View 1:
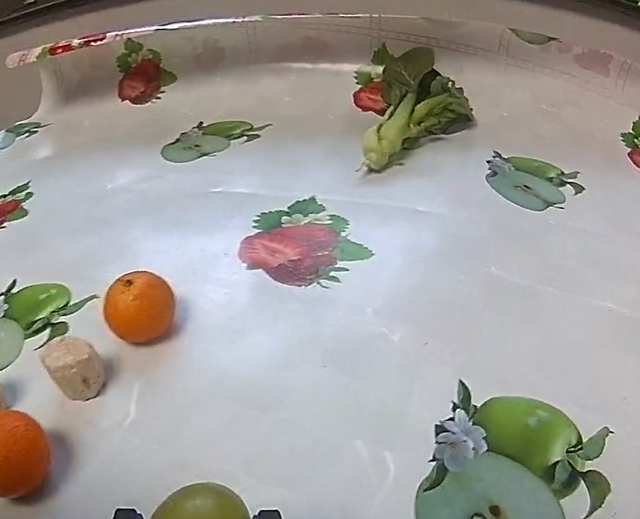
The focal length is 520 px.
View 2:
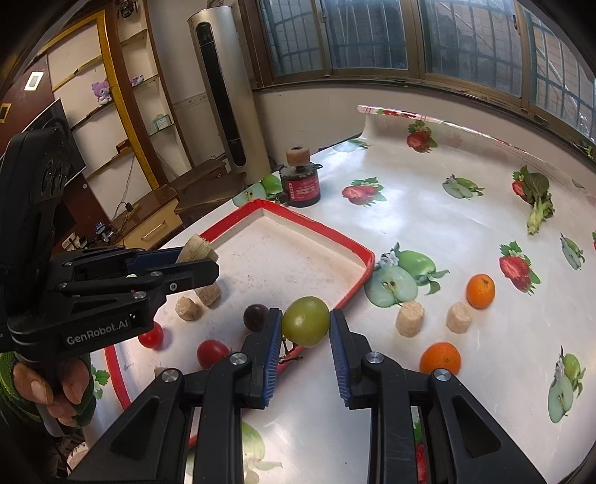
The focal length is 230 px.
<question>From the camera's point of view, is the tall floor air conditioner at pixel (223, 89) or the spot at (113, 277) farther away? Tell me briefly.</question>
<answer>The tall floor air conditioner at pixel (223, 89) is farther.</answer>
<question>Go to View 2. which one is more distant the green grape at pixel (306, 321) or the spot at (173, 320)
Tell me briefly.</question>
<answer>the spot at (173, 320)</answer>
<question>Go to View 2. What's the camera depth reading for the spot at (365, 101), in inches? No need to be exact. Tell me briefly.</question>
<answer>45 inches from the camera.</answer>
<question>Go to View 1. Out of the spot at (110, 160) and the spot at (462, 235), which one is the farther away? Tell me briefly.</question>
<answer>I'd go with the spot at (110, 160).</answer>
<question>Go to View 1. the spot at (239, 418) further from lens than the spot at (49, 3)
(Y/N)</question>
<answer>N</answer>
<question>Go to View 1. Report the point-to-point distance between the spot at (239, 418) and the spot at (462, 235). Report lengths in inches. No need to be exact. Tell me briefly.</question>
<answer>It comes to 7 inches.</answer>
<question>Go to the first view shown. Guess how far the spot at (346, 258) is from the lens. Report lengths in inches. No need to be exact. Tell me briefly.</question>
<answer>Looks like 11 inches.</answer>
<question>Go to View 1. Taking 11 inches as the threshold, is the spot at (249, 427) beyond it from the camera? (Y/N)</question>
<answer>N</answer>
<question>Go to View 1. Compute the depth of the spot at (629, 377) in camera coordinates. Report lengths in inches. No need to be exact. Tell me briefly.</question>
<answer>That's 9 inches.</answer>
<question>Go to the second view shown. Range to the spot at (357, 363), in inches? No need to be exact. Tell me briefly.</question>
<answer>Looks like 3 inches.</answer>
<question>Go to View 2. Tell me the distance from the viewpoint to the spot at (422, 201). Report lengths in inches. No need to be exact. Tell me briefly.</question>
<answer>13 inches or so.</answer>
